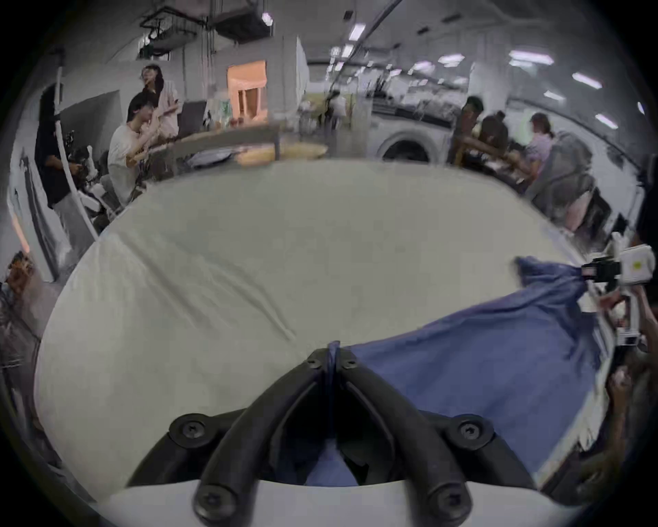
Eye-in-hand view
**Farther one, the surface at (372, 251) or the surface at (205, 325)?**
The surface at (372, 251)

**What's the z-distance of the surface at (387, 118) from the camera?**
About 35.1 inches

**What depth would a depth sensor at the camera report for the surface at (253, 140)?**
About 31.4 inches

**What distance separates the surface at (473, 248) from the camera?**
About 13.9 inches

